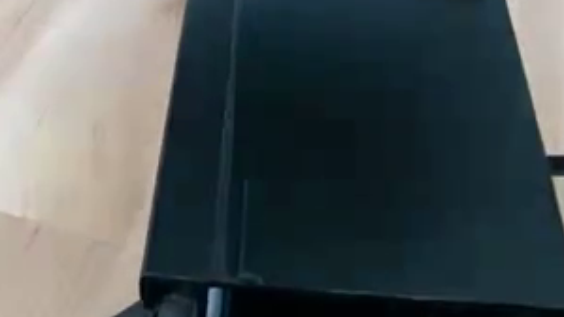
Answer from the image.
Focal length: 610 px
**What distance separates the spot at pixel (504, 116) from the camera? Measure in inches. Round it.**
Roughly 4 in from the viewpoint.

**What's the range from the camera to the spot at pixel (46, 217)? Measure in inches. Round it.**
Roughly 5 in.

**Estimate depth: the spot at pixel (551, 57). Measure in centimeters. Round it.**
Estimated at 17 cm.

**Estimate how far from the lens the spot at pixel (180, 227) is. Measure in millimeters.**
I'd say 81 mm.

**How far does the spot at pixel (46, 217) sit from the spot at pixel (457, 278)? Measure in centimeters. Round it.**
Just about 9 cm.

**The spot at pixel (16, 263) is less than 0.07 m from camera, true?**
no

